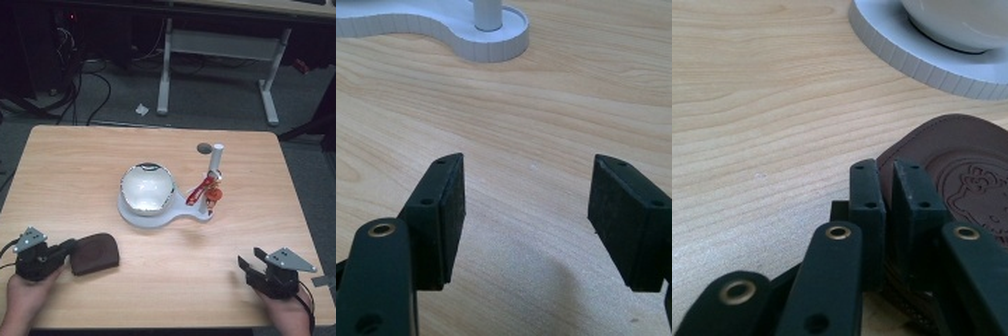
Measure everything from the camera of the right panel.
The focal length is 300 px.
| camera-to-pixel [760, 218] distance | 12.3cm |
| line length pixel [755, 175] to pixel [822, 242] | 7.6cm |
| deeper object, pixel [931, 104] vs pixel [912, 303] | pixel [931, 104] |
